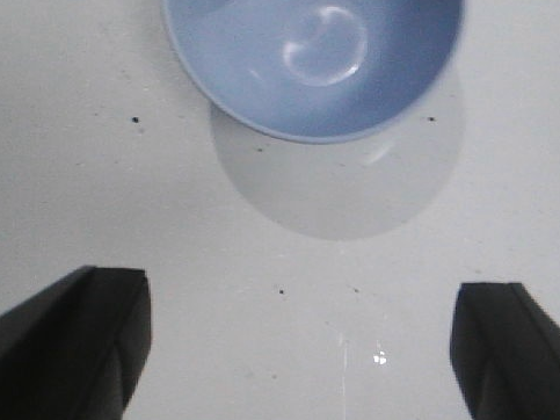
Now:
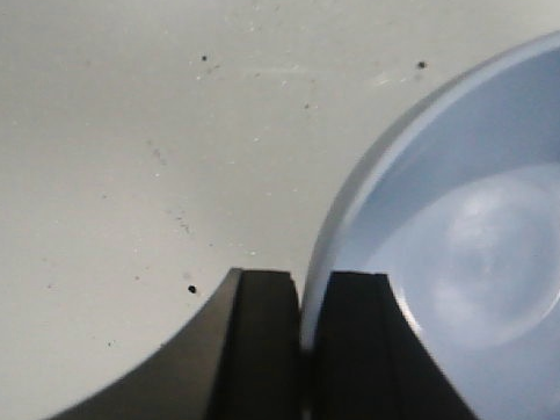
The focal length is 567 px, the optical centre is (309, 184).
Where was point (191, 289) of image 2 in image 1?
[138, 121]
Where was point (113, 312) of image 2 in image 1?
[82, 140]
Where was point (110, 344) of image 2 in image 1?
[81, 163]
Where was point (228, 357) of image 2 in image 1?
on the gripper
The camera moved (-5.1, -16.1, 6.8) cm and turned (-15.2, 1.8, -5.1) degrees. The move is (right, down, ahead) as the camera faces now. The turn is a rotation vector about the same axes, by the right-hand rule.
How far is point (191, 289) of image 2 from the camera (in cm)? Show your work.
Same point in image 1: (138, 121)
Lens distortion: small
Corrected for the turn = (138, 121) rotated by (15.2, -1.8, 5.1) degrees = (119, -59)
Parallax in y = -59 − 289 = -348 px
Pixels from centre = -59 − 184 = -243 px
Depth = (focal length × move down − pixels from centre × move ahead) ÷ parallax = (567 × (-16.1) − (-243) × 6.8) ÷ (-348) = (-9128.7 − (-1652.4)) ÷ (-348) = -7476.3 ÷ (-348) = 21.5 cm
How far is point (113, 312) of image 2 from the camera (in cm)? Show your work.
Same point in image 1: (82, 140)
Lens distortion: small
Corrected for the turn = (82, 140) rotated by (15.2, -1.8, 5.1) degrees = (58, -43)
Parallax in y = -43 − 312 = -355 px
Pixels from centre = -43 − 184 = -227 px
Depth = (focal length × move down − pixels from centre × move ahead) ÷ parallax = (567 × (-16.1) − (-227) × 6.8) ÷ (-355) = (-9128.7 − (-1543.6)) ÷ (-355) = -7585.1 ÷ (-355) = 21.4 cm
